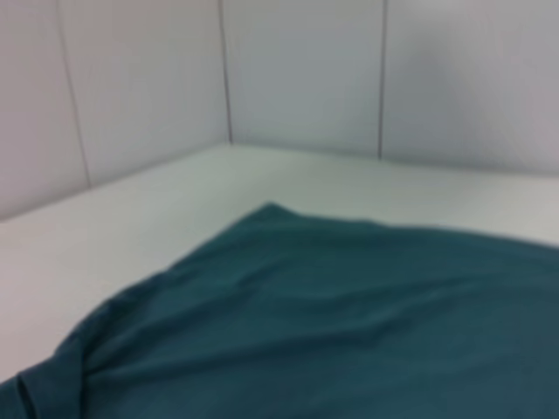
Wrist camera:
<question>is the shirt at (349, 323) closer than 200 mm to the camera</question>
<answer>no</answer>
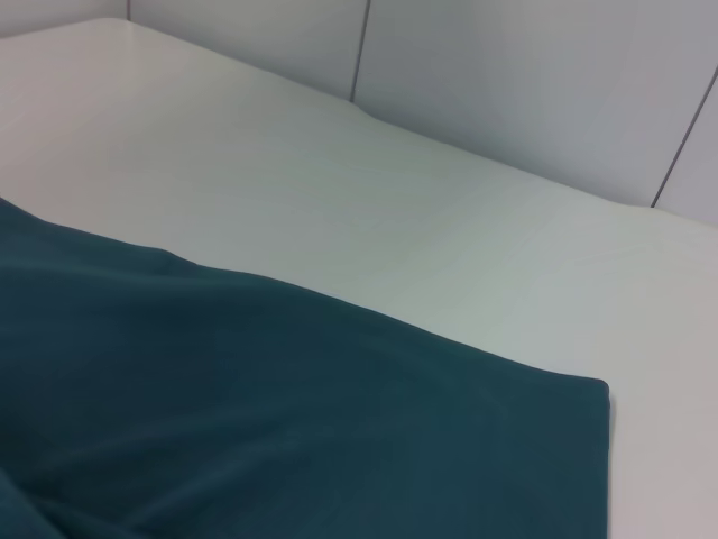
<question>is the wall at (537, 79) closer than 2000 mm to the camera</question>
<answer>yes</answer>
